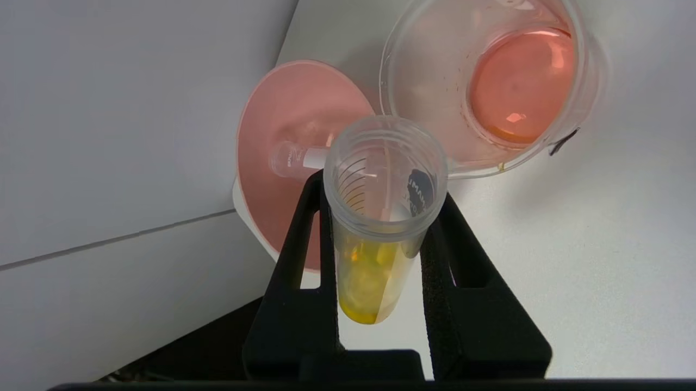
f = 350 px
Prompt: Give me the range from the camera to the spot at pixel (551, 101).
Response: approx. 209 millimetres

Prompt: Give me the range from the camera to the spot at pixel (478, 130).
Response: approx. 235 millimetres

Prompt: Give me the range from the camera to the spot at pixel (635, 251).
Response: approx. 199 millimetres

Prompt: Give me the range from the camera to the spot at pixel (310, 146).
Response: approx. 286 millimetres

